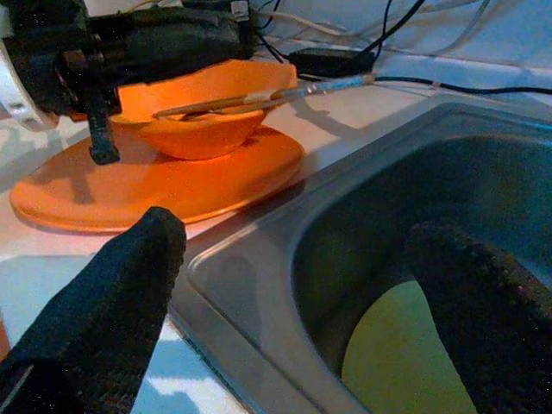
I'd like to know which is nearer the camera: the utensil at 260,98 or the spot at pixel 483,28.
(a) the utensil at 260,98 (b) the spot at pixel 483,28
a
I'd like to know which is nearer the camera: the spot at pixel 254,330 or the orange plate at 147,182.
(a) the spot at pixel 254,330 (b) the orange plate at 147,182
a
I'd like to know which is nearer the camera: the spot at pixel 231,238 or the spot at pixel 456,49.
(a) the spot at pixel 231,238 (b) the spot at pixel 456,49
a
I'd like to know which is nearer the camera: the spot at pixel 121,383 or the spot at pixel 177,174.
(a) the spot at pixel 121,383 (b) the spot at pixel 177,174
a
